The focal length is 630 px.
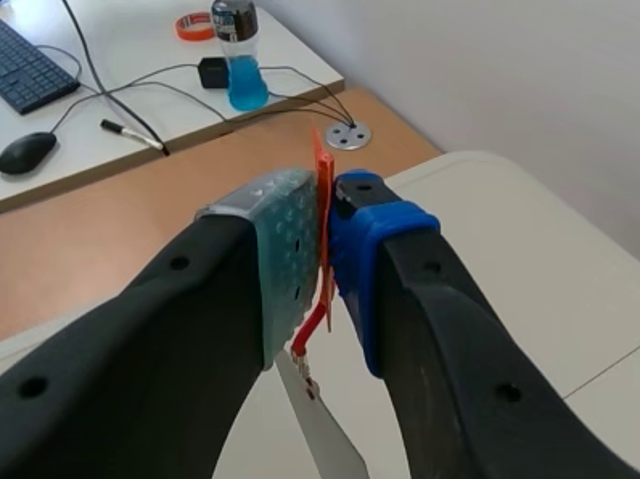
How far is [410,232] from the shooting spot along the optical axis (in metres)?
0.10

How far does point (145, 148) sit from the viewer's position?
1.03m

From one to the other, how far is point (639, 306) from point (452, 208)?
183 mm

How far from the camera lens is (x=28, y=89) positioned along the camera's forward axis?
3.818 ft

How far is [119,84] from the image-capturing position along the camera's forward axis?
3.840ft

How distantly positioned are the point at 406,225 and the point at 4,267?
899 millimetres

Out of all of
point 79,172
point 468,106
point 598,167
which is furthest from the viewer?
point 79,172

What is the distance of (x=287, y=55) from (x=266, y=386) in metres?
0.86

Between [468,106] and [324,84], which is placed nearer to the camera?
[468,106]

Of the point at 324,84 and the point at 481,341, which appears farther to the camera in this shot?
the point at 324,84

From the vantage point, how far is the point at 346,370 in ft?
1.57

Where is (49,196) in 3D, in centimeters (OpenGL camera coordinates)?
(-40.9, 6.7, -99.6)

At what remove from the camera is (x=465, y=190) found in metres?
0.60

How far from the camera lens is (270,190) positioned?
11.5 centimetres

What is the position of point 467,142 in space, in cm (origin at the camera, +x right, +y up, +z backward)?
(21.8, 14.4, -91.3)

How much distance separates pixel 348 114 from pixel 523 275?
0.61m

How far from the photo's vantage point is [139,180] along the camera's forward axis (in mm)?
992
